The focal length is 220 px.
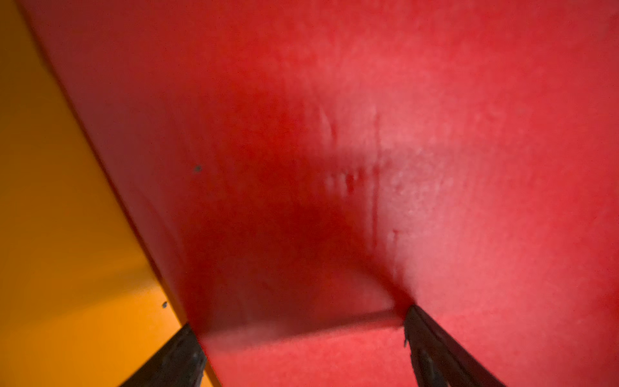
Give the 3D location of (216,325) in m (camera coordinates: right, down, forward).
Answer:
(-0.036, 0.049, 0.085)

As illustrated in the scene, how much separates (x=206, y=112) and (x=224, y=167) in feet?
0.047

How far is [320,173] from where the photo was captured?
0.062 metres

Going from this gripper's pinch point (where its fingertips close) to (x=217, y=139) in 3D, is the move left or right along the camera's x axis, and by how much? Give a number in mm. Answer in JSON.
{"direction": "left", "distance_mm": 25}

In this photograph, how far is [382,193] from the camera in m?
0.066

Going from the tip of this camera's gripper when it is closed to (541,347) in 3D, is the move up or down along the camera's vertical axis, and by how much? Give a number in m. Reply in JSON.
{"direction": "down", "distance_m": 0.025}

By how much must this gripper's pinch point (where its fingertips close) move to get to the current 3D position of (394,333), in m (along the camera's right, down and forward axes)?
(0.038, 0.009, 0.002)

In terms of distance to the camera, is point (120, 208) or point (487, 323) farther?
point (487, 323)

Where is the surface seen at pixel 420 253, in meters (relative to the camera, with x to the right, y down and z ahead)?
(0.041, 0.021, 0.079)

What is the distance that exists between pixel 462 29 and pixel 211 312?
11.1cm

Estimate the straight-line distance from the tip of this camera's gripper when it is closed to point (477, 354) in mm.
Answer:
91

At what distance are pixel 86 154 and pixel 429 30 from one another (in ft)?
0.305

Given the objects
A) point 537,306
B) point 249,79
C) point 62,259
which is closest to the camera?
point 249,79

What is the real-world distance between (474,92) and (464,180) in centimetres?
2.3

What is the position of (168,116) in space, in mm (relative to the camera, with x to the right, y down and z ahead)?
(-36, -18, 56)

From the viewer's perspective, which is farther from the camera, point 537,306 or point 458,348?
point 537,306

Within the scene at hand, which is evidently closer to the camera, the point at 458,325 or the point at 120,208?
the point at 120,208

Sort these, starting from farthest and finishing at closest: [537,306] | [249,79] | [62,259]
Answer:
[537,306], [62,259], [249,79]

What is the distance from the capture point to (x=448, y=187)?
0.215 feet

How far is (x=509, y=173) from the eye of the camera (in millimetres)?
65

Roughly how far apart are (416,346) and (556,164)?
0.246 ft

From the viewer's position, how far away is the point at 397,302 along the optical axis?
89mm

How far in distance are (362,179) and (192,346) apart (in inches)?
3.21

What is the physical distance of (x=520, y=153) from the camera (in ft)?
0.203

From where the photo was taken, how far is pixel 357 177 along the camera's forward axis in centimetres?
6.3

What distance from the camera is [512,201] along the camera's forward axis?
0.070 metres

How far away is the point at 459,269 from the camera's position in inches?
3.32
